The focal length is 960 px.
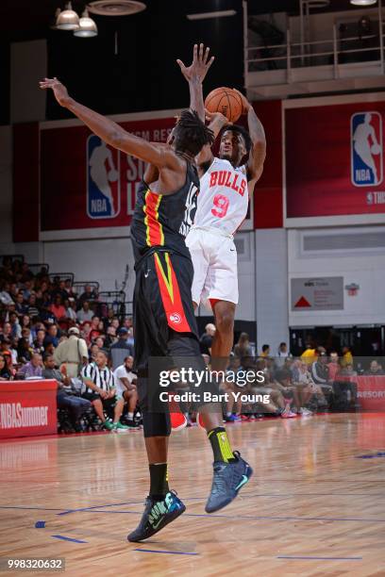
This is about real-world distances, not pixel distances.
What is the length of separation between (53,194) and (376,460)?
811 inches

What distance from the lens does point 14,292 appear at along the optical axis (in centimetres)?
2177

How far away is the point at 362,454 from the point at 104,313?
14628mm

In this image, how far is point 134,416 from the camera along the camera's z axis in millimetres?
16891

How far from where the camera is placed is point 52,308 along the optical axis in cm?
2253

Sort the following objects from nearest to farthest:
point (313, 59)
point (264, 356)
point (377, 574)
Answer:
point (377, 574)
point (264, 356)
point (313, 59)

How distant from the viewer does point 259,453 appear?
10.8 m

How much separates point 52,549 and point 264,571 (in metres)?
1.19

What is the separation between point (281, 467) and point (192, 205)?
4.32 metres

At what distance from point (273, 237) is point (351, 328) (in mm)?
3310

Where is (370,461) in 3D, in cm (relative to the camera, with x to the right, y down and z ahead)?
(176, 172, 950)

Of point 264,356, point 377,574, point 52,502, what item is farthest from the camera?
point 264,356

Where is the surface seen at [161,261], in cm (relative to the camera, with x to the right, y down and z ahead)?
(-17, -14, 516)

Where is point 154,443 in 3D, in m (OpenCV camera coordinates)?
(-0.21, 0.84, 5.18)

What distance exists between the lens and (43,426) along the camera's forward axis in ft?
50.1

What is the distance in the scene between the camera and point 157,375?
5.11 m

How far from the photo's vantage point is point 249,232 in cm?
2695

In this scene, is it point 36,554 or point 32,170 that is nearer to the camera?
point 36,554

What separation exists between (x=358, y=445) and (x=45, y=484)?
4.96 m

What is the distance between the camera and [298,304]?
1037 inches

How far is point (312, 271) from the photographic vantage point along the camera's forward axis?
26266 mm

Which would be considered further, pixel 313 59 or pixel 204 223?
pixel 313 59

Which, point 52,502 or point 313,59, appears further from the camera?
point 313,59
